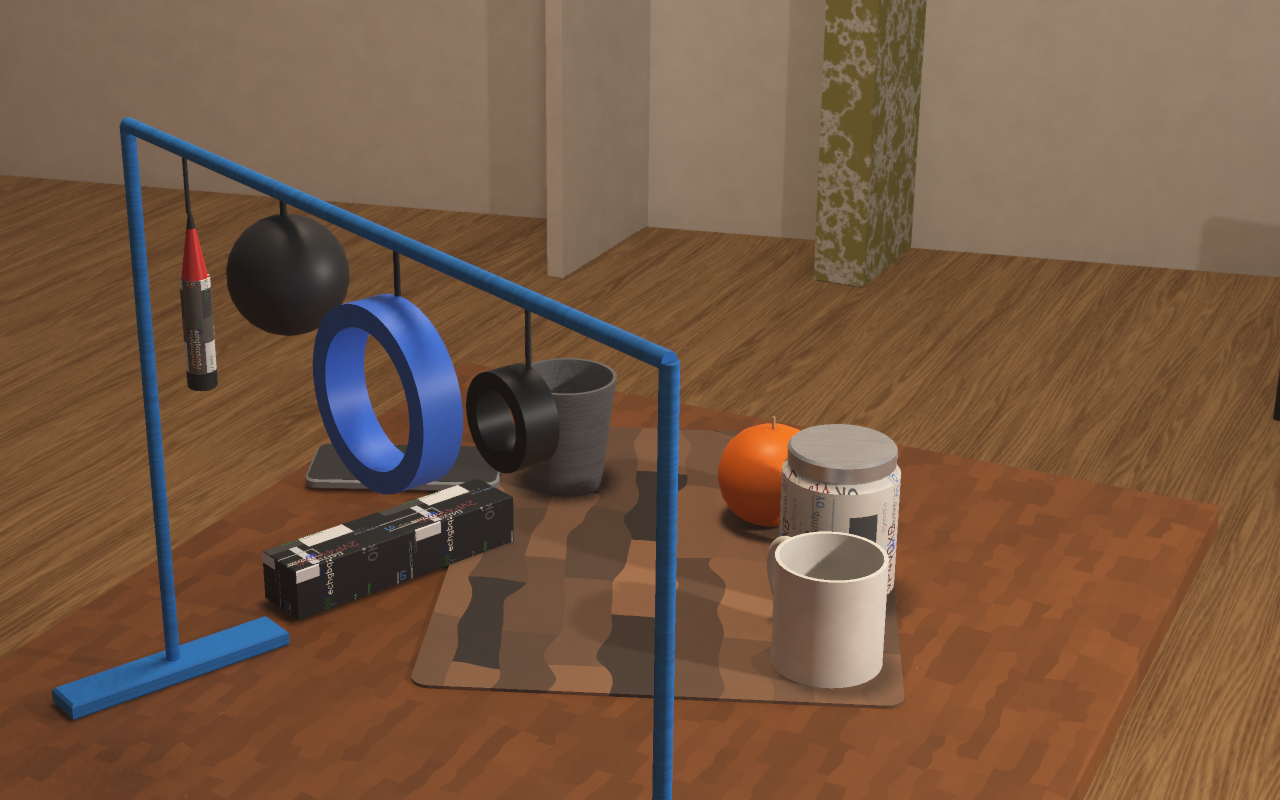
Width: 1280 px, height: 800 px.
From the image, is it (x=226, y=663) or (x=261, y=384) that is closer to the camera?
(x=226, y=663)

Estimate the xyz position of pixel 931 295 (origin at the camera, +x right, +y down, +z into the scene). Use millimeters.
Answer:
(600, -215, 4246)

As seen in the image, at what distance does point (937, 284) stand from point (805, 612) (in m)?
3.025

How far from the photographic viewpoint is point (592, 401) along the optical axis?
5.273ft

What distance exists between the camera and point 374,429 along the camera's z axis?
1.087 meters

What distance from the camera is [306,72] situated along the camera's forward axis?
4.711 metres

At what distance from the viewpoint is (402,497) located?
164.5 centimetres

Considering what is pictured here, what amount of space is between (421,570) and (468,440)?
256mm

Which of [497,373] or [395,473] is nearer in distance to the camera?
[497,373]

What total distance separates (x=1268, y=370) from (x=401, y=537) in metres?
2.744

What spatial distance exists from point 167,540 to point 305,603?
13.8 cm

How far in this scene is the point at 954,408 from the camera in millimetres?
3684

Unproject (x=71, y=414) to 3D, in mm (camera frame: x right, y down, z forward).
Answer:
(-997, 25, 3616)

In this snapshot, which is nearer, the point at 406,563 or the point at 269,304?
the point at 269,304

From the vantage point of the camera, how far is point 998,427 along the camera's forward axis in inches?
141.94

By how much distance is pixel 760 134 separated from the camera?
4.521 metres

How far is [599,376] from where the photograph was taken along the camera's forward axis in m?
1.660

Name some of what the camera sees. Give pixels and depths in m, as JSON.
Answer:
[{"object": "ball", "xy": [287, 274], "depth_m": 1.096}, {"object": "box", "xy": [387, 548], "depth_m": 1.484}]
